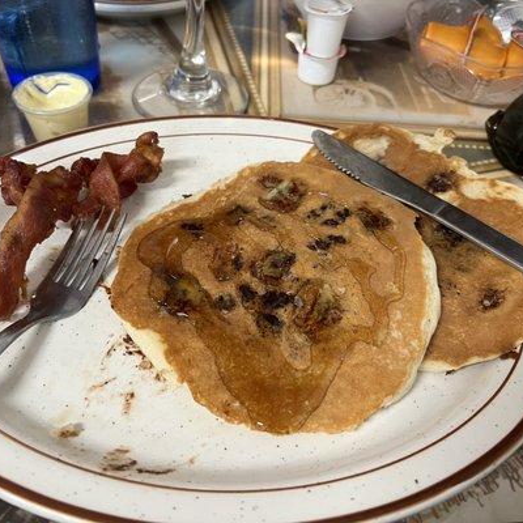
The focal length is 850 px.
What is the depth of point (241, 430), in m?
0.35
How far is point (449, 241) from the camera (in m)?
0.40
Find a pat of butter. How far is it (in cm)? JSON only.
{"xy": [54, 103], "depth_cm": 47.2}
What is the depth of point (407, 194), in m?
0.41
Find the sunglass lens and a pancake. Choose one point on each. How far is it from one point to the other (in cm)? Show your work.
Sunglass lens: at (522, 130), depth: about 47.8 cm
Pancake: at (281, 298), depth: about 37.3 cm
Difference across the image: about 16.6 cm
Depth difference = 47.8 - 37.3 = 10.5 cm
Distance = sqrt(difference across the image^2 + depth difference^2) = sqrt(16.6^2 + 10.5^2) = 19.6 cm
